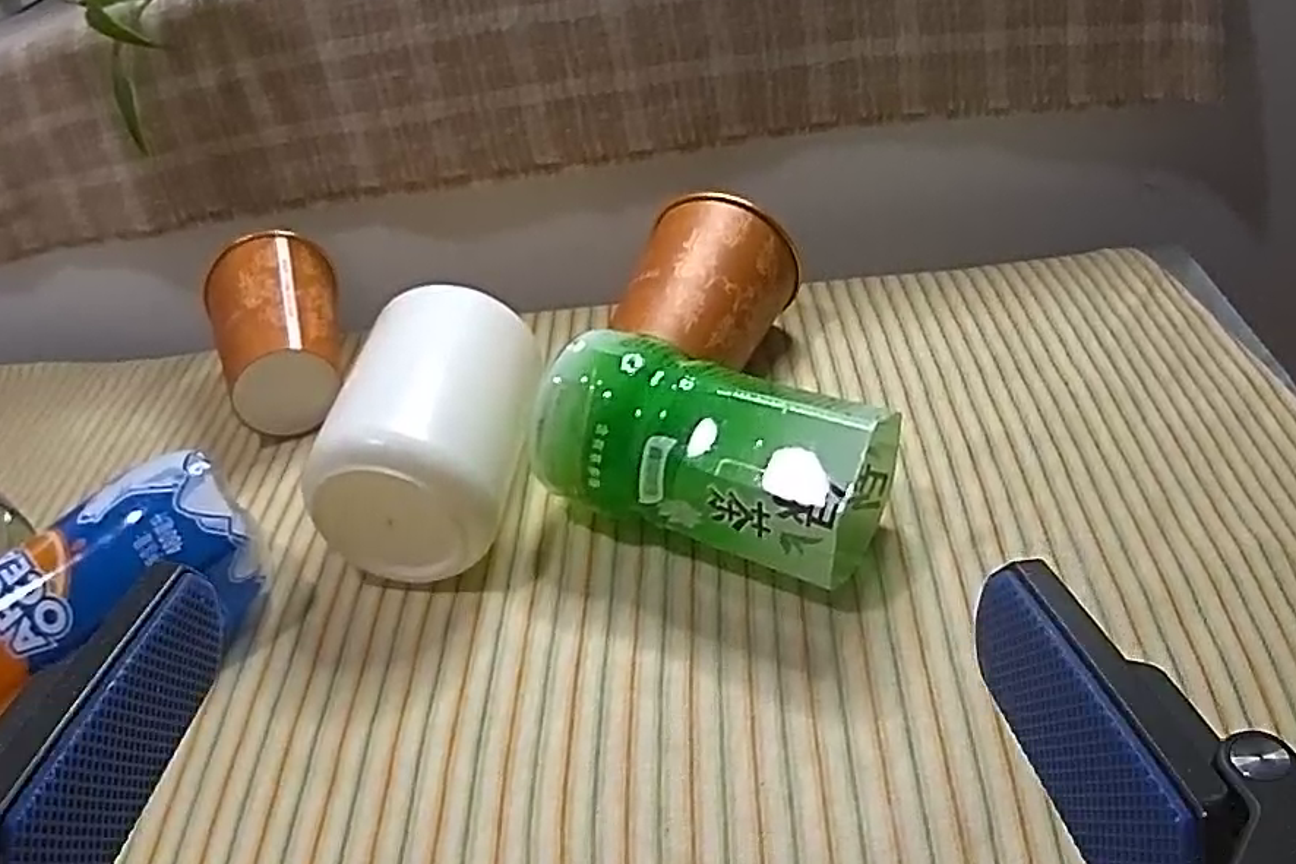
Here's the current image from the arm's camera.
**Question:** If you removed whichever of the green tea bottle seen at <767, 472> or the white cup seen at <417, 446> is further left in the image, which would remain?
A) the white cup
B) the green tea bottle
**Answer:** B

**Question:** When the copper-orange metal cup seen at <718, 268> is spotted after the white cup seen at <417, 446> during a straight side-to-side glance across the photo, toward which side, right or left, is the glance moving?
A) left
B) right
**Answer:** B

